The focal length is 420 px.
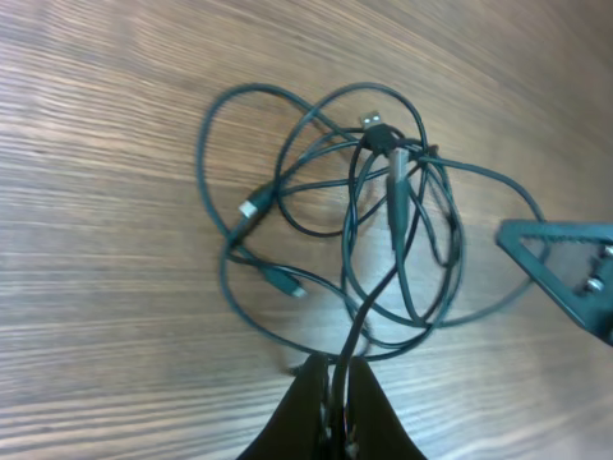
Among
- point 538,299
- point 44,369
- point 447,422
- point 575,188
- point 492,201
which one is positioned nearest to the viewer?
point 44,369

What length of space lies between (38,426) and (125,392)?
0.039 meters

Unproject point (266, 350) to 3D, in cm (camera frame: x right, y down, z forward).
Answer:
(-2.6, 8.0, 27.8)

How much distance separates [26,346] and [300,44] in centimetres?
23.8

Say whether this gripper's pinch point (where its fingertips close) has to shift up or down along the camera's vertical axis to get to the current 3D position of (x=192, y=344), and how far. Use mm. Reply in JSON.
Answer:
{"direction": "down", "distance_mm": 34}

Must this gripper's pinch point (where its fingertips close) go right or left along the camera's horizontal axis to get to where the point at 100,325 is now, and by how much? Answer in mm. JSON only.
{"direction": "left", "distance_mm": 115}

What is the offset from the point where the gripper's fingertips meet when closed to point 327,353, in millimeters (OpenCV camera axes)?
(9, 57, 210)

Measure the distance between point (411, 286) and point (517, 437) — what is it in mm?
262

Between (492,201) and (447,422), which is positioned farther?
(492,201)

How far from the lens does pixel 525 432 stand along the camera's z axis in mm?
460

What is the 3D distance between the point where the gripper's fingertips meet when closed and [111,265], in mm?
173

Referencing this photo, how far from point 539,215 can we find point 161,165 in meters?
0.414

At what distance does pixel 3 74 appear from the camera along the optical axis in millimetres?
202

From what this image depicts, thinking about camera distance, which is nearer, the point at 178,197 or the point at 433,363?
the point at 178,197

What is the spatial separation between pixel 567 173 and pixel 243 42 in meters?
0.435

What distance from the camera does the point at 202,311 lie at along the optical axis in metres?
0.254

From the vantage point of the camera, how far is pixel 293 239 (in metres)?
0.286

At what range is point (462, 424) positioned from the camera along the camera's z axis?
0.395 metres

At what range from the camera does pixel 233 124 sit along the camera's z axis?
0.856 feet

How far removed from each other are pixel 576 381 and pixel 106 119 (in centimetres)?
61.6

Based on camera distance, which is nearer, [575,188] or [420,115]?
[420,115]

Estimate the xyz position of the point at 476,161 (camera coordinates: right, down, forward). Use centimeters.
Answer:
(16.7, -6.7, 39.3)

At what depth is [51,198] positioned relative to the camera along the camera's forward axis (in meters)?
0.213

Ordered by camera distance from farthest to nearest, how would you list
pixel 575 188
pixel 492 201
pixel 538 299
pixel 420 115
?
1. pixel 575 188
2. pixel 538 299
3. pixel 492 201
4. pixel 420 115

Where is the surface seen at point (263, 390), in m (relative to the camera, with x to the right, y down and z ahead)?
(-0.028, 0.106, 0.277)

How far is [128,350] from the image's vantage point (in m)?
0.233

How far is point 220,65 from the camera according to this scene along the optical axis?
0.838 feet
